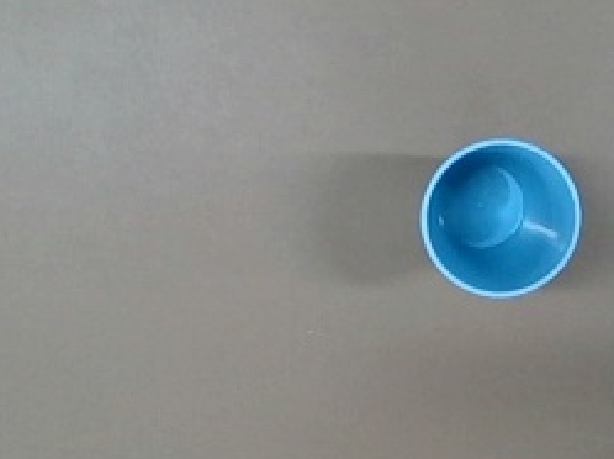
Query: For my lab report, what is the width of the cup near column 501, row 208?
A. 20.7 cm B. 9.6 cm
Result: B. 9.6 cm
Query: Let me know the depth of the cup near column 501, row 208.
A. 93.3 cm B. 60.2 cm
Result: B. 60.2 cm
